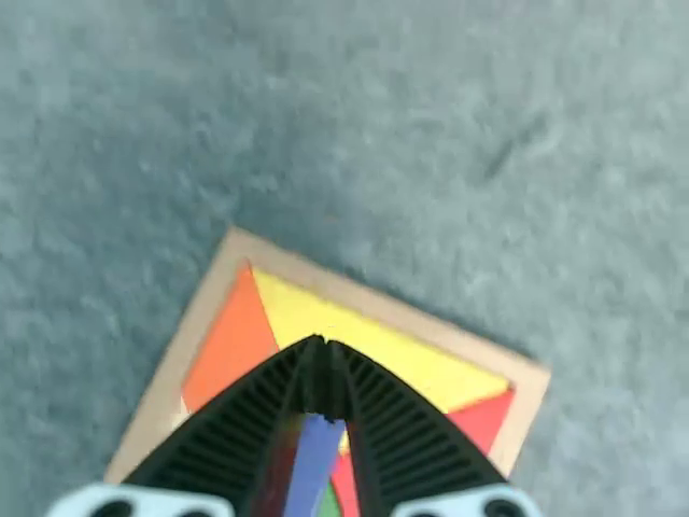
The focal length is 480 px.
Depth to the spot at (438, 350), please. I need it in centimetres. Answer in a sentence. Judging by eye, the spot at (438, 350) is 16.4cm from the camera.
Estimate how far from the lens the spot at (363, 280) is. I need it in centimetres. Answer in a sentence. The estimated depth of the spot at (363, 280) from the camera is 17.4cm.
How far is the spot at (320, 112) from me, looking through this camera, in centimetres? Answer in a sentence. The depth of the spot at (320, 112) is 18.0cm.
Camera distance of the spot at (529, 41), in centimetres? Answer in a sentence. The camera is separated from the spot at (529, 41) by 18.5cm.
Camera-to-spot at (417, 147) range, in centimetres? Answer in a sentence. The depth at the spot at (417, 147) is 18.0cm.
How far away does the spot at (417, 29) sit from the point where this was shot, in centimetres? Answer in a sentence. From where the picture was taken, the spot at (417, 29) is about 18.4cm away.
